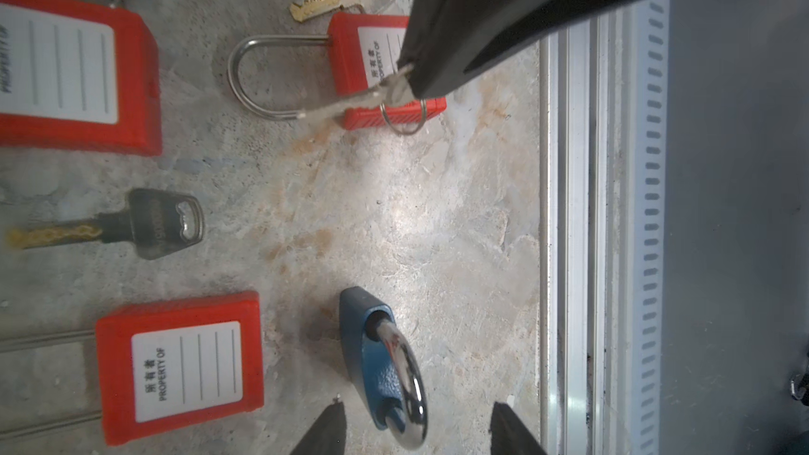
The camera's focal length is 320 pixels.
Query: is it lined up with the rail seen at [575, 231] within 0.05 meters or not
Result: No.
Query: Ignoring left-right and up-down, how far ahead of the fingers along the gripper's axis is the rail seen at [575, 231]? In m, please. No need to be exact. Leave out the unit.
Result: 0.13
Query: The blue padlock seen at [379, 363] right of the gripper?
Result: No.
Query: The blue padlock seen at [379, 363]: still ahead of the fingertips after they advance 0.059 meters in the direction they face?
Result: No.
